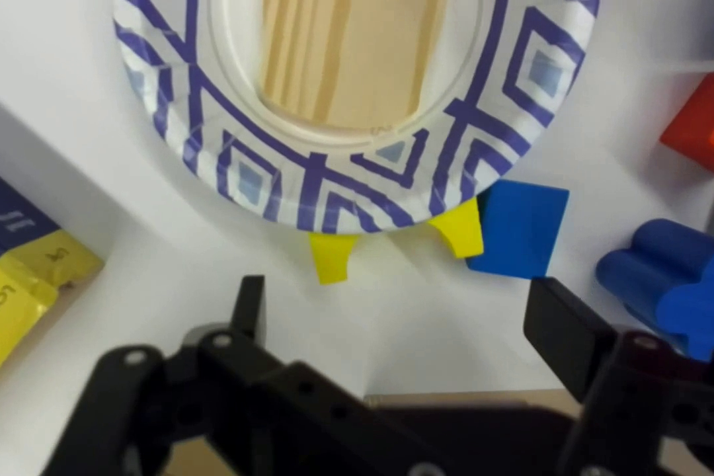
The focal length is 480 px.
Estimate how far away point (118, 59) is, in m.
0.189
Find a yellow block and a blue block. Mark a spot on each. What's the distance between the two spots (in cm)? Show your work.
Yellow block: at (455, 223), depth ≈ 17.0 cm
Blue block: at (523, 207), depth ≈ 18.0 cm
Gap across the image ≈ 2.9 cm
Depth gap = 18.0 − 17.0 = 1.0 cm
Straight-line distance = √(gap across the image² + depth gap²) = √(2.9² + 1.0²) = 3.1 cm
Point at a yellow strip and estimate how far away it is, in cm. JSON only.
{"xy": [9, 299], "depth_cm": 16.9}
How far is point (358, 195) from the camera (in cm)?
16.8
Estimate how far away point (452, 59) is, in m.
0.178
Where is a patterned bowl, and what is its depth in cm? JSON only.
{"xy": [332, 184], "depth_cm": 17.3}
